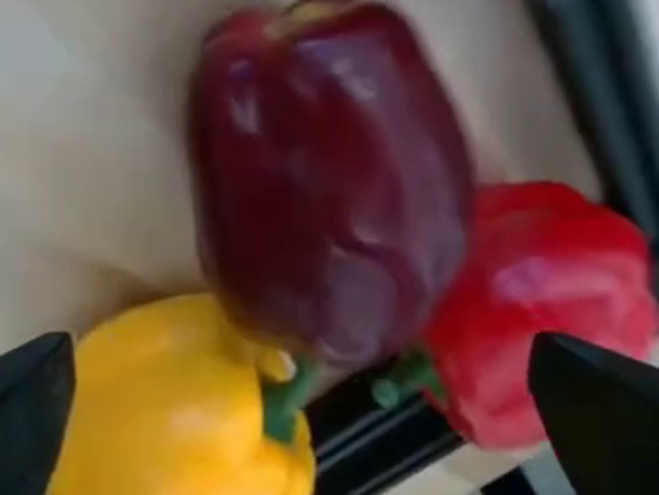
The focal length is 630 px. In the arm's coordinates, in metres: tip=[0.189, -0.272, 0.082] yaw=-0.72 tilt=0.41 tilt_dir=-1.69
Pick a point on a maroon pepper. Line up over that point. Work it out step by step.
Maroon pepper: pixel (332, 178)
Going straight down, the gripper lands at: (261, 223)
Error right in the image: about 0.015 m
Error up in the image: about 0.010 m
Image right, in the arm's axes = (cos(yaw), sin(yaw)) = (cos(-0.72), sin(-0.72)) = (0.752, -0.659)
Image up, in the arm's axes = (-sin(yaw), cos(yaw)) = (0.659, 0.752)
Move = error right * image right + error up * image up = 0.015 * (0.752, -0.659) + 0.010 * (0.659, 0.752) = (0.018, -0.002) m
New position = tip + move = (0.189, -0.272) + (0.018, -0.002) = (0.207, -0.274) m
Length of the move = sqrt(0.018^2 + (-0.002)^2) = 0.018 m
Lined up before moving (within 0.02 m)? 0.018 < 0.02, so yes
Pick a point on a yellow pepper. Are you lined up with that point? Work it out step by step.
Yellow pepper: pixel (185, 428)
Going straight down, the gripper lands at: (261, 223)
Error right in the image: about -0.023 m
Error up in the image: about -0.067 m
Image right, in the arm's axes = (cos(yaw), sin(yaw)) = (cos(-0.72), sin(-0.72)) = (0.752, -0.659)
Image up, in the arm's axes = (-sin(yaw), cos(yaw)) = (0.659, 0.752)
Move = error right * image right + error up * image up = -0.023 * (0.752, -0.659) + (-0.067) * (0.659, 0.752) = (-0.061, -0.035) m
New position = tip + move = (0.189, -0.272) + (-0.061, -0.035) = (0.128, -0.307) m
Length of the move = sqrt((-0.061)^2 + (-0.035)^2) = 0.070 m
Lined up (within 0.02 m)? 0.070 >= 0.02, so no
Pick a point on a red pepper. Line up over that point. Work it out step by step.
Red pepper: pixel (542, 311)
Going straight down, the gripper lands at: (261, 223)
Error right in the image: about 0.080 m
Error up in the image: about -0.040 m
Image right, in the arm's axes = (cos(yaw), sin(yaw)) = (cos(-0.72), sin(-0.72)) = (0.752, -0.659)
Image up, in the arm's axes = (-sin(yaw), cos(yaw)) = (0.659, 0.752)
Move = error right * image right + error up * image up = 0.080 * (0.752, -0.659) + (-0.040) * (0.659, 0.752) = (0.034, -0.083) m
New position = tip + move = (0.189, -0.272) + (0.034, -0.083) = (0.223, -0.355) m
Length of the move = sqrt(0.034^2 + (-0.083)^2) = 0.090 m
Lined up before moving (within 0.02 m)? 0.090 >= 0.02, so no
